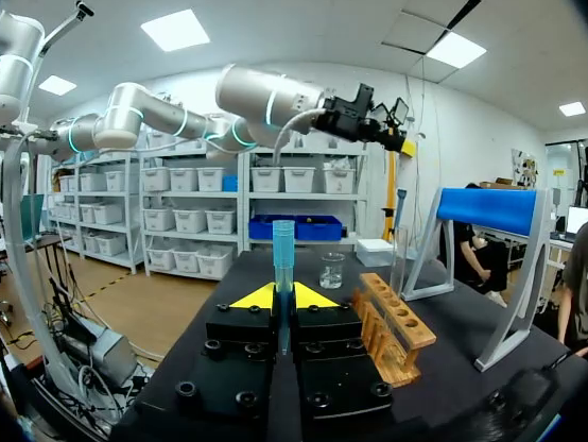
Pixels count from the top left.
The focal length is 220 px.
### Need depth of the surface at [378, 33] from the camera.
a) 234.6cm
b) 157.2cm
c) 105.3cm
b

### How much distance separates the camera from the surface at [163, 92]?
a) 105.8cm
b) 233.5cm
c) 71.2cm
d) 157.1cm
b

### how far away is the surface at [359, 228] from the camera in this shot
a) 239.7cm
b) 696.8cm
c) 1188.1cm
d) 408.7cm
a

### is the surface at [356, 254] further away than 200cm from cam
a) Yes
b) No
b

